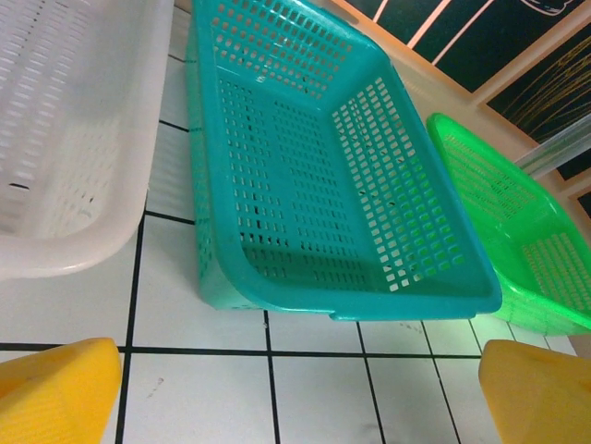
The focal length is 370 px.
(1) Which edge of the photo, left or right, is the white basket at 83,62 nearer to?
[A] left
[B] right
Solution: [A]
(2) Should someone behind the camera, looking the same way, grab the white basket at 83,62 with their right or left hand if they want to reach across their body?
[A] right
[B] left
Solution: [A]
